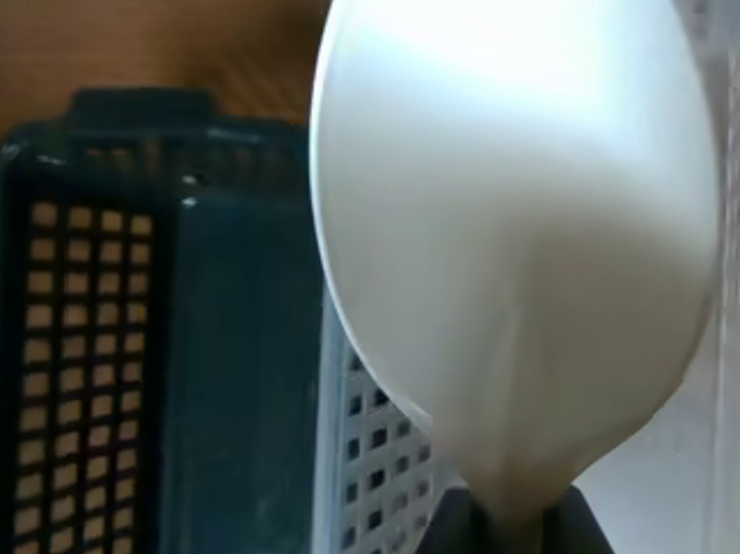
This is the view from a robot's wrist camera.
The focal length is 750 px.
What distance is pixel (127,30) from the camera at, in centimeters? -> 36.6 centimeters
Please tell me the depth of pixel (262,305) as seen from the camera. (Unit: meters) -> 0.331 meters
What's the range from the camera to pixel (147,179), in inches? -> 11.8 inches
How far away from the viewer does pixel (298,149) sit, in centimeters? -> 23.0 centimeters
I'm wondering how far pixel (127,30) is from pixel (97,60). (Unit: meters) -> 0.021 meters
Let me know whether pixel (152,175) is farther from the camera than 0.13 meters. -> yep
